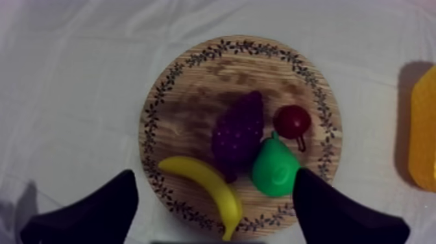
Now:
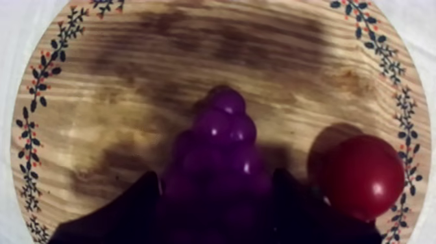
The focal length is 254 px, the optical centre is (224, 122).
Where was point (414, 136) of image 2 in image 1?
[327, 109]
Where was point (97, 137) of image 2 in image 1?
[188, 115]
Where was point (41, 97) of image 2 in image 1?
[161, 99]
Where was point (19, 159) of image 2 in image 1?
[144, 128]
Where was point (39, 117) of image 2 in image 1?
[159, 107]
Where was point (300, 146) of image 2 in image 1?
[270, 115]
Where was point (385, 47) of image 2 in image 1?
[307, 72]
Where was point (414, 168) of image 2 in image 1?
[331, 124]
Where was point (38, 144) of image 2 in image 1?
[157, 119]
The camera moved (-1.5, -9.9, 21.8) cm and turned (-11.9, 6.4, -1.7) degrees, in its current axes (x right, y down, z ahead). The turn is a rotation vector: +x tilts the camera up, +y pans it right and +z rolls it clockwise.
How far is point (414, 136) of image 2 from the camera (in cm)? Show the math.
In image 1: (327, 109)
Lens distortion: too large to triangulate
Depth by eye: about 13.7 cm
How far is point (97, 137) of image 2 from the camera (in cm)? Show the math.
In image 1: (188, 115)
Lens distortion: too large to triangulate
Depth by eye: about 14.2 cm
